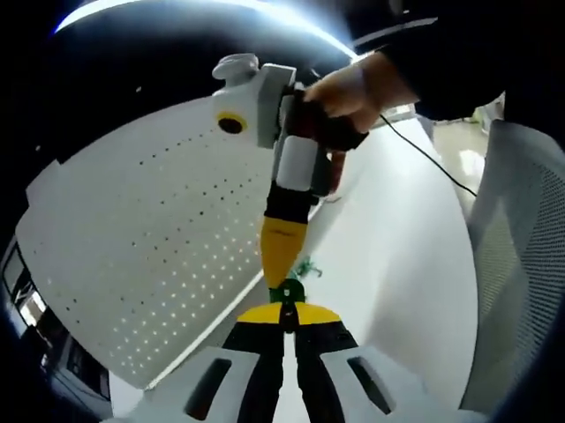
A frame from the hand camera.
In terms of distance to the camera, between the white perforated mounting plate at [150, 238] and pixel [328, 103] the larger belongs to the white perforated mounting plate at [150, 238].
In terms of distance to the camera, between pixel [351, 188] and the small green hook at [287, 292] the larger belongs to pixel [351, 188].
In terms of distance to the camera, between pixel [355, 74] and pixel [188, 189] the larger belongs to pixel [188, 189].
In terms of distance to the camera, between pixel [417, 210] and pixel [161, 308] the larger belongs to pixel [417, 210].
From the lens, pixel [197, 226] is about 0.293 m away.
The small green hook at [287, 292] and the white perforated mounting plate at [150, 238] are 0.238 m apart.
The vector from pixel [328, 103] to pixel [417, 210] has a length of 0.301 m.
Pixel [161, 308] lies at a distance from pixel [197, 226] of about 0.156 m.
